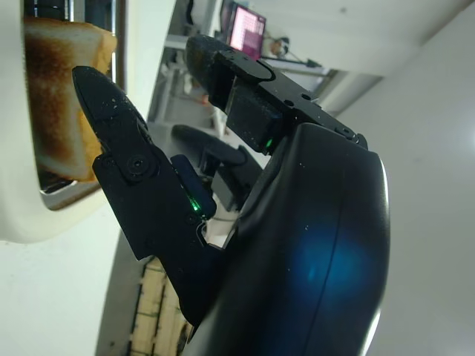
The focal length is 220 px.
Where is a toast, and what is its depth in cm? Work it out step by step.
Location: (58, 46)
Opposite edges: (53, 173), (71, 22)
Span in pixels = sqrt((71 - 53)^2 + (173 - 22)^2) = 152 px
Physical span ≈ 8.8 cm
Distance = focal length * physical span / span in pixels = 220 * 8.8 / 152 = 12.7 cm
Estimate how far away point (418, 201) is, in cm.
212.7
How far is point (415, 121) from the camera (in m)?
2.360
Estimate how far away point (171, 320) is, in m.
2.190
